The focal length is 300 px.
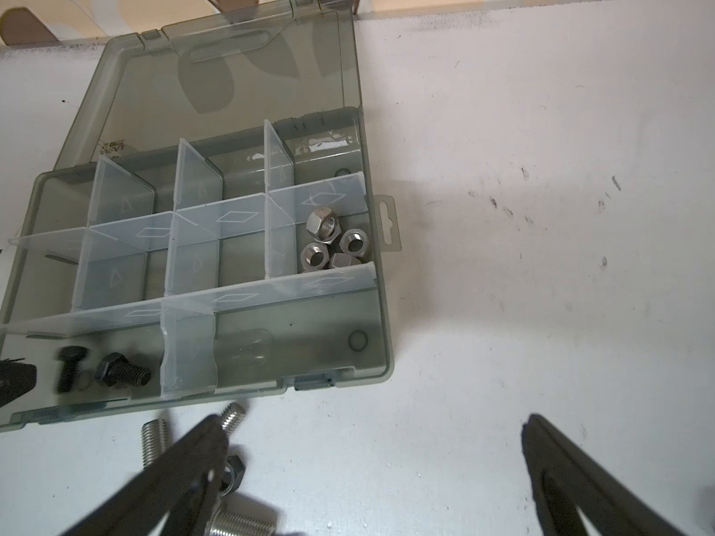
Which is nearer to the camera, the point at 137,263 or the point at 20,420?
the point at 20,420

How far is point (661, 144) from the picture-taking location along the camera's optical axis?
241 millimetres

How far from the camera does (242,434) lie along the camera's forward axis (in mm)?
234

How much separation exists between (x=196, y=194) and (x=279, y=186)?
0.239 feet

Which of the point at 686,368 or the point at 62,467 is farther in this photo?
the point at 62,467

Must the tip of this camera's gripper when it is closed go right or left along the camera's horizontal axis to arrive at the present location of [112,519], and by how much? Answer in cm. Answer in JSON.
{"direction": "left", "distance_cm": 5.3}

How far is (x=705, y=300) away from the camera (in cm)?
20.4

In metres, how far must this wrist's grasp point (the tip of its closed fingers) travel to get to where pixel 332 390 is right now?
0.142

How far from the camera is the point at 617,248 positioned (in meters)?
0.224

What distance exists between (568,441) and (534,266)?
17.6cm

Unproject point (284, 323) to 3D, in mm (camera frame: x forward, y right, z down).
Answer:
(251, -59, 42)

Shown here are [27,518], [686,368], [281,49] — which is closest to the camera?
[686,368]

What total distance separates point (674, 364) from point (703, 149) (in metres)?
0.171

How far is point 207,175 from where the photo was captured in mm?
277

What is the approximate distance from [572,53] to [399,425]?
0.354 m

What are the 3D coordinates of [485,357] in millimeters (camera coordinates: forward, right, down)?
(218, 94, 61)

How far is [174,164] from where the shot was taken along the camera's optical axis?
279 mm

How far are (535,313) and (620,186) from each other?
12.5cm

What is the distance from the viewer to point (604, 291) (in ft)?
0.712

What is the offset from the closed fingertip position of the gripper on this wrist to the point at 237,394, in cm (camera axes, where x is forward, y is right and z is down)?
(10.6, -8.3, 2.8)

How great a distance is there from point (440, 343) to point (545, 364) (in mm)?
74

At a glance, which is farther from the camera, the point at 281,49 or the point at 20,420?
the point at 281,49

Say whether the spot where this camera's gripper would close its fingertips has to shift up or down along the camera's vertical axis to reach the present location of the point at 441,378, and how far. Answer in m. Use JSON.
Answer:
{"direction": "down", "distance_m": 0.026}

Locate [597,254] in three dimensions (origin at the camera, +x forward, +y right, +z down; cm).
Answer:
(22.5, 18.5, -0.9)

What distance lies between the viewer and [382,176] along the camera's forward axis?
27.8 cm

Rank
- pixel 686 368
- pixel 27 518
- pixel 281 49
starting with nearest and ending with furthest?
pixel 686 368 < pixel 27 518 < pixel 281 49

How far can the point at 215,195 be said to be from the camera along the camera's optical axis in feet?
0.933
